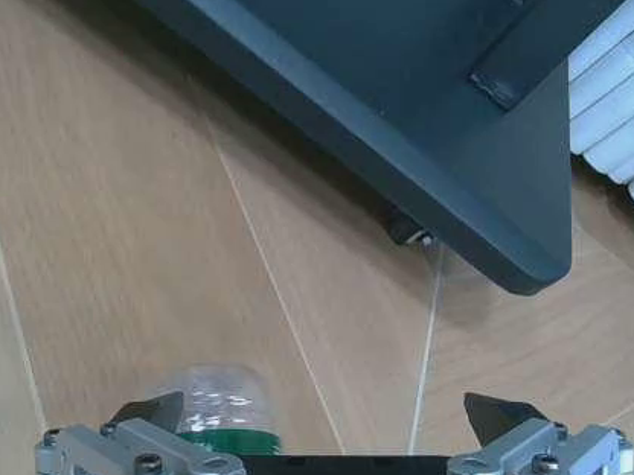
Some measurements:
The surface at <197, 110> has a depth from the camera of 37.8 centimetres.
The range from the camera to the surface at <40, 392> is 23.8 centimetres.
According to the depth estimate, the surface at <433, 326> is 40.2 centimetres from the camera.
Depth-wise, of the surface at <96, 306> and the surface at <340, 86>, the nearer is the surface at <96, 306>.
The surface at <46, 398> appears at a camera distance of 23.8 centimetres.
